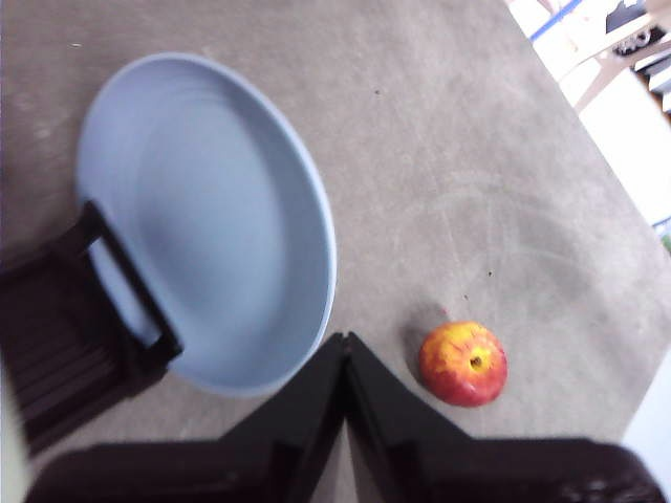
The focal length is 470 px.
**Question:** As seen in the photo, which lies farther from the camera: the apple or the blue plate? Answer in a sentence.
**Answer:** Of the apple and the blue plate, the more distant from the viewpoint is the apple.

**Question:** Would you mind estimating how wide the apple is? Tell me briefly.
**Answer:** Measured across, the apple comes to 75 millimeters.

